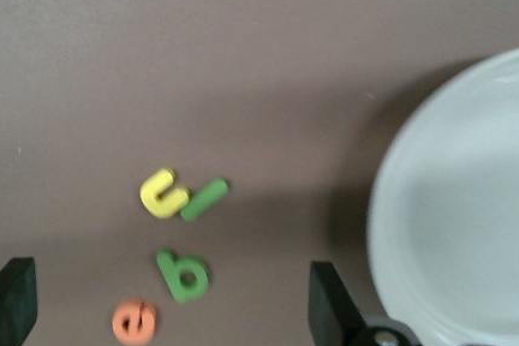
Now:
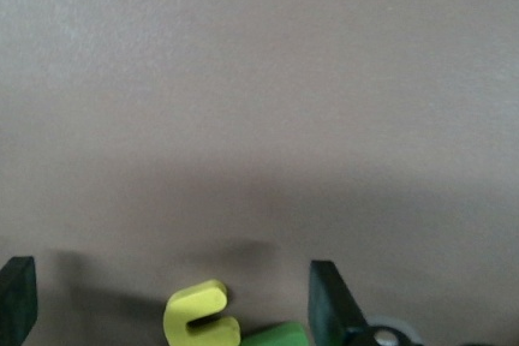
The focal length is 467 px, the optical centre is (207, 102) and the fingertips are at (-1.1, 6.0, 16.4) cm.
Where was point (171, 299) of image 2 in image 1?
[142, 186]
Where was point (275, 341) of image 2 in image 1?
[209, 191]
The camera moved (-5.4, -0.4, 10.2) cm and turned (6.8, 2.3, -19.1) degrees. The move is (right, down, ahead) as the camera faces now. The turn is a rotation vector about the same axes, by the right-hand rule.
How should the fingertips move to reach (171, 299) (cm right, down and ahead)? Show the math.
Match in image 1: (142, 186)
Lens distortion: small
Without the rotation = (142, 186) rotated by (-6.8, -2.3, 19.1) degrees = (87, 214)
Disparity in y = 214 - 299 = -85 px
Pixels from centre = 214 - 102 = 112 px
Depth = (focal length · move down - pixels from centre · move ahead) / disparity = (467 · (-0.4) - 112 · 10.2) / (-85) = (-186.8 - 1142.4) / (-85) = -1329.2 / (-85) = 15.6 cm
Right of the camera = (x - centre x) · depth / focal length = (171 - 207) · 15.6 / 467 = -1.2 cm
Down from the camera = (y - centre y) · depth / focal length = (299 - 102) · 15.6 / 467 = 6.6 cm
Offset = (right, down, depth) - fingertips = (-1.2, 6.6, 15.6) - (-1.1, 6.0, 16.4) = (-0.1, 0.6, -0.8) cm
Between the fingers? yes
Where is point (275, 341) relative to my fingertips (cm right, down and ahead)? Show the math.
Match in image 1: (209, 191)
Lens distortion: small
Without the rotation = (209, 191) rotated by (-6.8, -2.3, 19.1) degrees = (151, 242)
Disparity in x = 151 - 275 = -124 px
Pixels from centre = 151 - 207 = -56 px
Depth = (focal length · move right - pixels from centre · move ahead) / disparity = (467 · (-5.4) - (-56) · 10.2) / (-124) = (-2521.8 - (-571.2)) / (-124) = -1950.6 / (-124) = 15.7 cm
Right of the camera = (x - centre x) · depth / focal length = (275 - 207) · 15.7 / 467 = 2.3 cm
Down from the camera = (y - centre y) · depth / focal length = (341 - 102) · 15.7 / 467 = 8.0 cm
Offset = (right, down, depth) - fingertips = (2.3, 8.0, 15.7) - (-1.1, 6.0, 16.4) = (3.4, 2.0, -0.7) cm
Between the fingers? no
